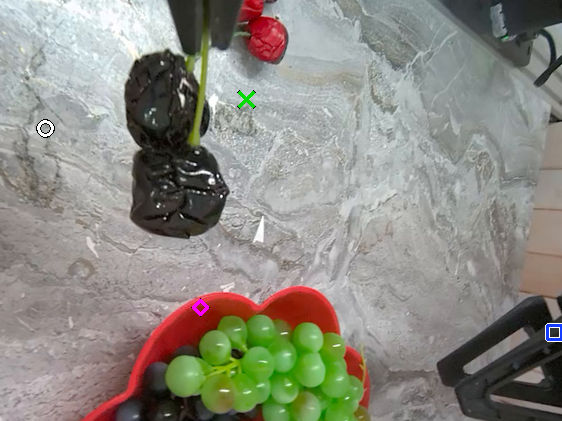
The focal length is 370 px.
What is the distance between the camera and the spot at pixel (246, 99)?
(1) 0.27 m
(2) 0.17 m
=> 1
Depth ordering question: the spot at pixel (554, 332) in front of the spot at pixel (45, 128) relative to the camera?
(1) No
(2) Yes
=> 1
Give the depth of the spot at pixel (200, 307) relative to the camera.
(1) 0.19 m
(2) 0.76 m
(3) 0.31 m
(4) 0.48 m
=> 1
